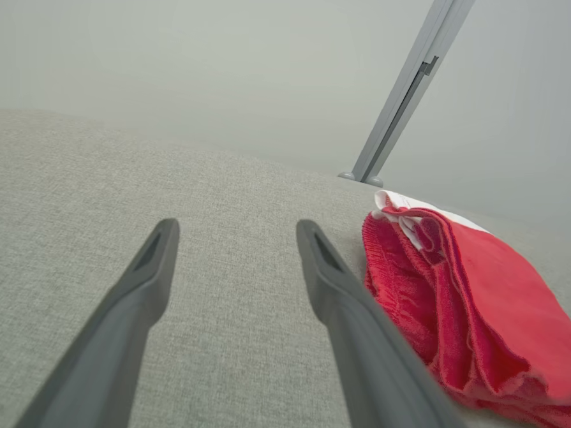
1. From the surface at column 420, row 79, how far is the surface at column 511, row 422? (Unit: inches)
About 22.9 inches, straight-line.
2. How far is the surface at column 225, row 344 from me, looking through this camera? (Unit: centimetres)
Roughly 17.4 centimetres from the viewpoint.
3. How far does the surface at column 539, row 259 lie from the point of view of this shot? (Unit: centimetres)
36.9 centimetres from the camera.
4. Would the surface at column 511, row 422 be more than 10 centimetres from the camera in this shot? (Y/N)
Y
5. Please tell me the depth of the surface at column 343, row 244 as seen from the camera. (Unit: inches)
The surface at column 343, row 244 sits about 10.9 inches away.
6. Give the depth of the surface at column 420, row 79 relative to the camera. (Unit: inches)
About 24.3 inches.
